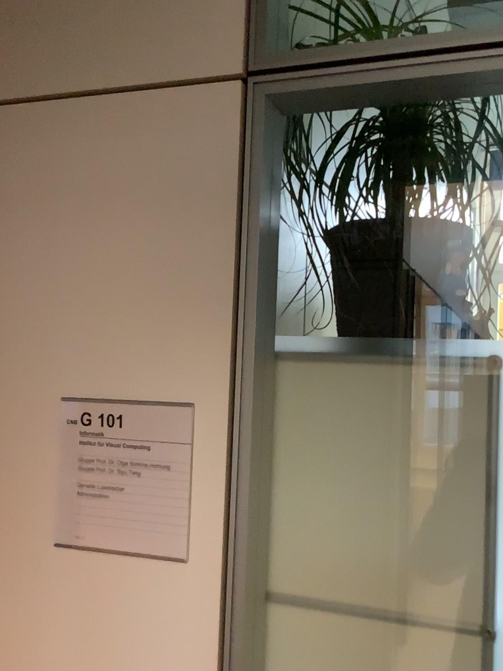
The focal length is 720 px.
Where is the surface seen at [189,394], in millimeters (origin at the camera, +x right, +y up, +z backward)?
(-85, -81, -988)

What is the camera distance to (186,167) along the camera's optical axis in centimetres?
101

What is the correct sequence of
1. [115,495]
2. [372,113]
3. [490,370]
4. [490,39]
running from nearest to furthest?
[490,39] < [490,370] < [115,495] < [372,113]

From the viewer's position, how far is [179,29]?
40.5 inches

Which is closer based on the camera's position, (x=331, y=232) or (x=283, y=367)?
(x=283, y=367)

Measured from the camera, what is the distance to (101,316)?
1.05m

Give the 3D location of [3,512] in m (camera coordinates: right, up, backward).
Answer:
(-0.37, -0.27, -1.09)

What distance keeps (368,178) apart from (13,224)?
572 mm

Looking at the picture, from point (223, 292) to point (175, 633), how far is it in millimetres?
466

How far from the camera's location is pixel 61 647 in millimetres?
1036

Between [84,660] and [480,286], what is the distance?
0.81m

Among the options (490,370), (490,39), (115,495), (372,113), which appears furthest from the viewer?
(372,113)

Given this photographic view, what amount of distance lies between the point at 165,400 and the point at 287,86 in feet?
1.51

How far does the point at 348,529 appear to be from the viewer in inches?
39.7

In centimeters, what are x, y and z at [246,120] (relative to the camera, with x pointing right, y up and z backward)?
(-1, 29, -98)

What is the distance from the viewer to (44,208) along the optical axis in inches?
43.2

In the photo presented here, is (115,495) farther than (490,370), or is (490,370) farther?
(115,495)

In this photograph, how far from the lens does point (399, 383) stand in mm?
995

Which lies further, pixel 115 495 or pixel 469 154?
pixel 469 154

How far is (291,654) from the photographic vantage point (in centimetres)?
103

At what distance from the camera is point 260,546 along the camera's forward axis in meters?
1.03

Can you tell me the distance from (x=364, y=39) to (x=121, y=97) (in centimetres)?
36

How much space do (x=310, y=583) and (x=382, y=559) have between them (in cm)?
11
